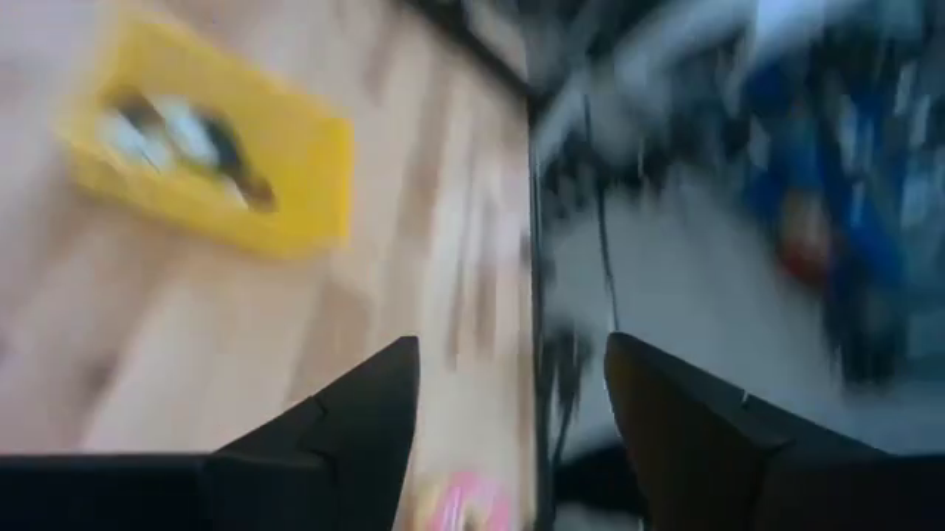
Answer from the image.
Teleop check: in the wrist view, should I jog up or down to line up with the donut near 464,503, and how far?
down 21.2 centimetres
How far should I advance the hand so its fingertips are level with the donut near 464,503?
16.1 centimetres
Is the donut near 464,503 leftwards compared to the claw? Write 1 for yes and 0 for no.
1
